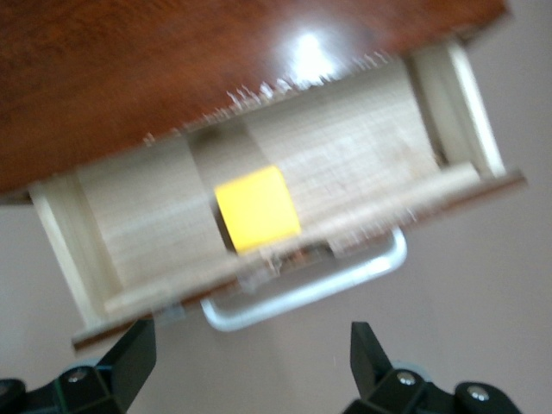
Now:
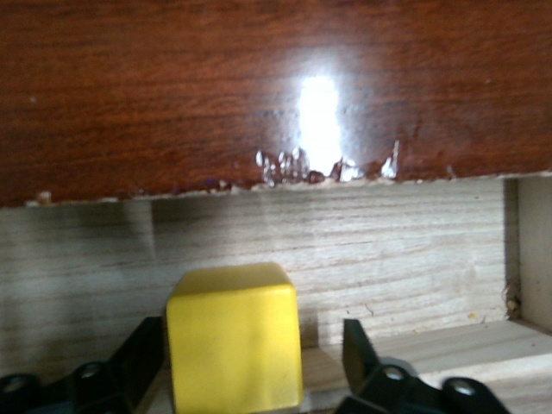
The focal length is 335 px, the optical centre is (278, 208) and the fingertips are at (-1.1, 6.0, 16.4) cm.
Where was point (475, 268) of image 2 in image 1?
[405, 140]
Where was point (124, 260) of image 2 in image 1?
[186, 192]
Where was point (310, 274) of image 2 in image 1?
[296, 172]
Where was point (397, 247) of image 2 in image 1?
[347, 141]
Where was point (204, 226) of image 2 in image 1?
[225, 160]
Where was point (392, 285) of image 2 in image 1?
[352, 165]
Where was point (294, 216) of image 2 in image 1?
[275, 139]
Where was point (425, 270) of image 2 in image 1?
[370, 150]
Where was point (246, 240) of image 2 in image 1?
[251, 161]
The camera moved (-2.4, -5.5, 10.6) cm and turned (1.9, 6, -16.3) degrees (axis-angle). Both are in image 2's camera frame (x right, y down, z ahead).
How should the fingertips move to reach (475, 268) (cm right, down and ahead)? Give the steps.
Same point in image 1: (405, 140)
Lens distortion: small
Corrected for the turn = (405, 140) rotated by (-1.9, -6, 16.3) degrees = (378, 185)
Shift in x = 378 − 475 = -97 px
Pixels from centre = 378 − 278 = 100 px
Depth = (focal length × move right − pixels from centre × move ahead) / shift = (335 × (-2.4) − 100 × 10.6) / (-97) = (-804 − 1060) / (-97) = -1864 / (-97) = 19.2 cm
Right of the camera = (x − centre x) × depth / focal length = (475 − 278) × 19.2 / 335 = 11.3 cm
Down from the camera = (y − centre y) × depth / focal length = (268 − 208) × 19.2 / 335 = 3.4 cm
From the fingertips = (right, down, depth) − fingertips = (11.3, 3.4, 19.2) − (-1.1, 6.0, 16.4) = (12.4, -2.6, 2.8) cm
Between the fingers? no
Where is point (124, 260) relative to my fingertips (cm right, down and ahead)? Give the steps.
Same point in image 1: (186, 192)
Lens distortion: small
Corrected for the turn = (186, 192) rotated by (-1.9, -6, 16.3) degrees = (155, 172)
Shift in y = 172 − 260 = -88 px
Pixels from centre = 172 − 208 = -36 px
Depth = (focal length × move down − pixels from centre × move ahead) / shift = (335 × (-5.5) − (-36) × 10.6) / (-88) = (-1842.5 − (-381.6)) / (-88) = -1460.9 / (-88) = 16.6 cm
Right of the camera = (x − centre x) × depth / focal length = (124 − 278) × 16.6 / 335 = -7.6 cm
Down from the camera = (y − centre y) × depth / focal length = (260 − 208) × 16.6 / 335 = 2.6 cm
From the fingertips = (right, down, depth) − fingertips = (-7.6, 2.6, 16.6) − (-1.1, 6.0, 16.4) = (-6.5, -3.4, 0.2) cm
Between the fingers? no
